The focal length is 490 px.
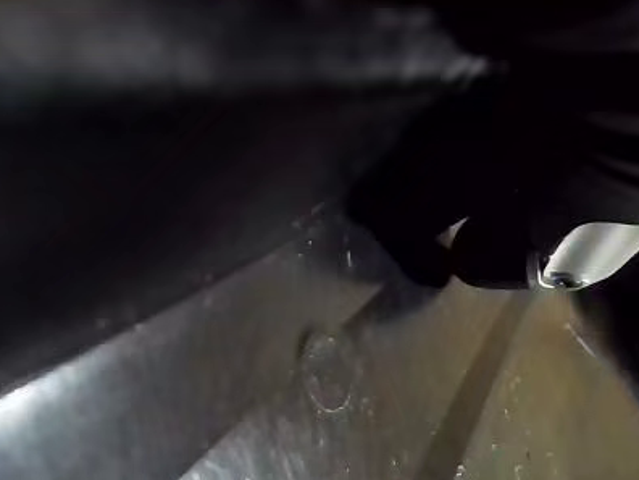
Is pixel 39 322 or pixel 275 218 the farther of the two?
pixel 275 218

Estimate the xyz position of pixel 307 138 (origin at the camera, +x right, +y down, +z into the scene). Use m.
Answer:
(-0.002, -0.015, 0.078)

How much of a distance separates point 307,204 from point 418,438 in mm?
50

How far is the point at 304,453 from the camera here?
7.1cm

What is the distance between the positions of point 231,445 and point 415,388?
0.046 meters

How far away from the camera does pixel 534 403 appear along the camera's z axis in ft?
0.362

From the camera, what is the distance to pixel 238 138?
0.067 meters

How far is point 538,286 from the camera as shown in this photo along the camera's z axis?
0.105 meters

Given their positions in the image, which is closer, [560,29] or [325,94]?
[560,29]

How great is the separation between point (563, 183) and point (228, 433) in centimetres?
6.5

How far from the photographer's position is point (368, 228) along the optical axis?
0.115 m

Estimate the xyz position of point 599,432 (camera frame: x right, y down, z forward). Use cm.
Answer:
(7.3, 5.0, 11.7)

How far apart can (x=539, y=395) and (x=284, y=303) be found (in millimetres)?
72

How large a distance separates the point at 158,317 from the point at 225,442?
1.9 centimetres

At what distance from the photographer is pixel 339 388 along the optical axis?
0.274 feet

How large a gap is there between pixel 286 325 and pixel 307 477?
2.4cm

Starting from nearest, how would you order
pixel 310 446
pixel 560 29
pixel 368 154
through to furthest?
pixel 560 29 < pixel 310 446 < pixel 368 154

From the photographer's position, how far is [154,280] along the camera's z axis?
0.066 m

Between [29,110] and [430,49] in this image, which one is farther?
[430,49]

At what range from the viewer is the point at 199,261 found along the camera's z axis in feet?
0.232

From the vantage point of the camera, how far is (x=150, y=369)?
0.063 meters

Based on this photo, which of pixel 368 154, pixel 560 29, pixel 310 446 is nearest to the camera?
pixel 560 29

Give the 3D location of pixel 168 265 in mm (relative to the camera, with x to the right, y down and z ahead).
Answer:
(-21, 4, 67)
